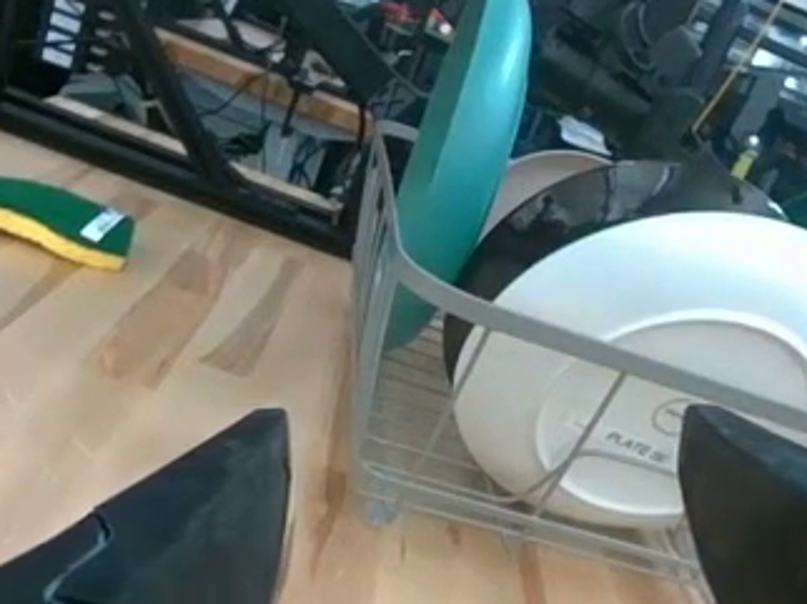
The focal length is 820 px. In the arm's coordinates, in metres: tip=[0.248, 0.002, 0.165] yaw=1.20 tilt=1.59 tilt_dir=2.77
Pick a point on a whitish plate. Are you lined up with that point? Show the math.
Whitish plate: pixel (690, 364)
Going straight down, the gripper lands: below the picture
Offset right in the picture ≈ 0.131 m
Offset up in the picture ≈ 0.234 m
Picture right, in the arm's axes = (cos(yaw), sin(yaw)) = (cos(1.20), sin(1.20)) = (0.362, 0.932)
Picture up, in the arm's axes = (-sin(yaw), cos(yaw)) = (-0.932, 0.362)
Move = offset right × picture right + offset up × picture up = 0.131 × (0.362, 0.932) + 0.234 × (-0.932, 0.362) = (-0.171, 0.207) m
New position = tip + move = (0.248, 0.002) + (-0.171, 0.207) = (0.077, 0.209) m
Length of the move = √((-0.171)² + 0.207²) = 0.268 m
Lined up (within 0.02 m)? 0.268 ≥ 0.02, so no
